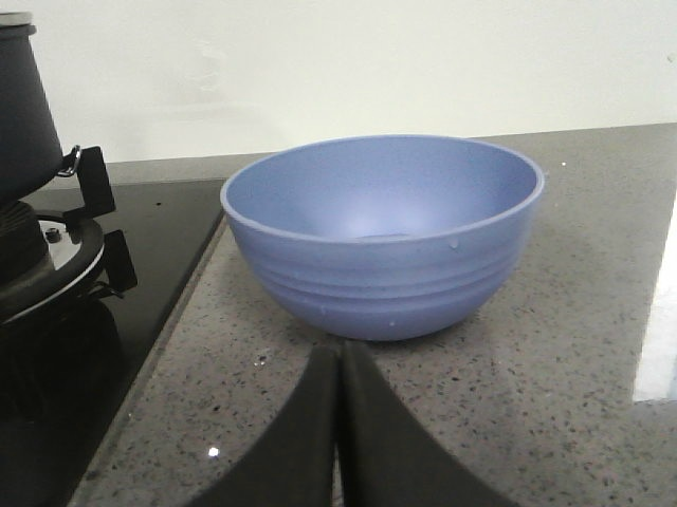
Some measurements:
[request] Left or right: which way must the jaws travel to line up with the blue bowl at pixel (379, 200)?
[reply] right
[request] Measured only along the gripper's pointing direction, how far away from the fingertips is the blue bowl (centimetres)? Round it. Just the number.
[reply] 22
